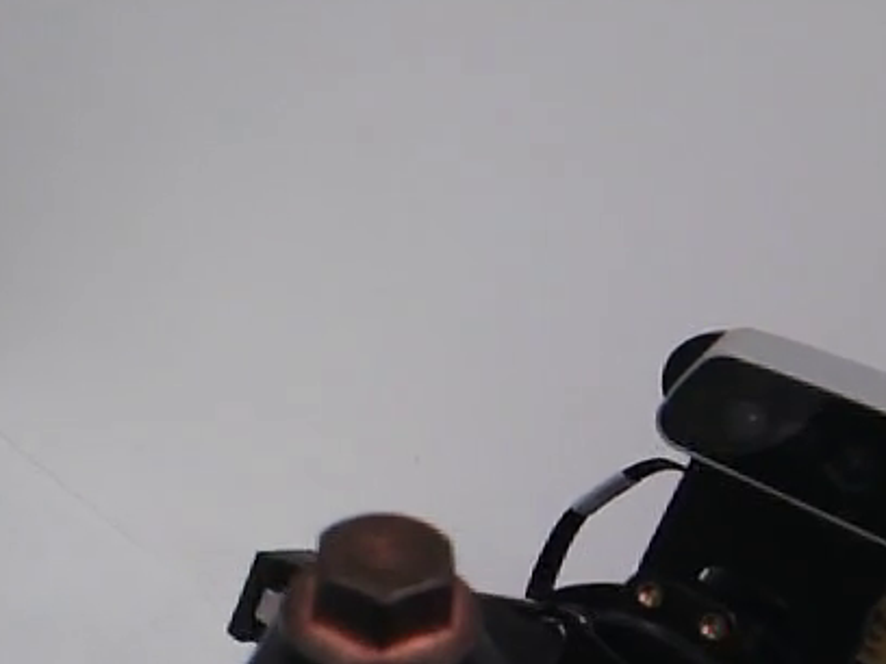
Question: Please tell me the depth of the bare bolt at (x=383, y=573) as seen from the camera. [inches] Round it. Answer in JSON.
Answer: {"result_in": 4}

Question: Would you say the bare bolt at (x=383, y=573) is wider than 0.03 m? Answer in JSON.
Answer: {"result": false}

